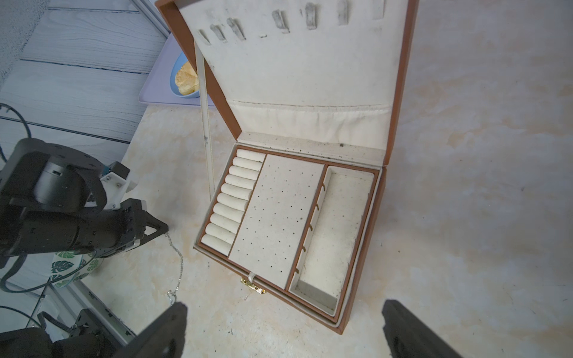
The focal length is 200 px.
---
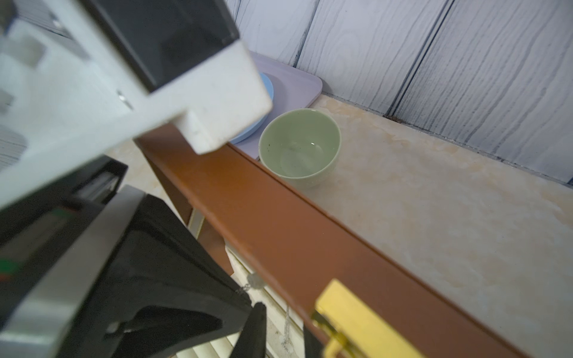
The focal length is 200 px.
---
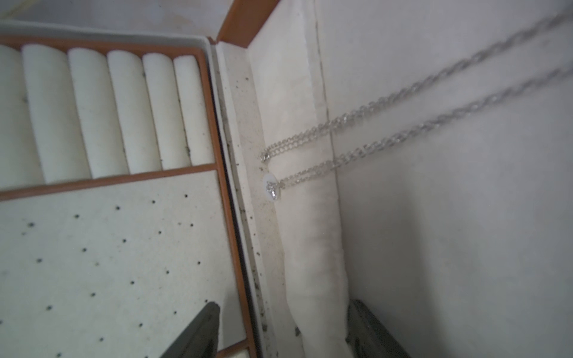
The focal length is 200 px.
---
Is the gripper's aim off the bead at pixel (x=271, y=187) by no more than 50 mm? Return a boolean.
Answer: true
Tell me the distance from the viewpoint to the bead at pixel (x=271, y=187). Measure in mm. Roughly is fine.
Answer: 117 mm
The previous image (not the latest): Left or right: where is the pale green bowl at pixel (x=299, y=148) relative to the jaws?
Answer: right
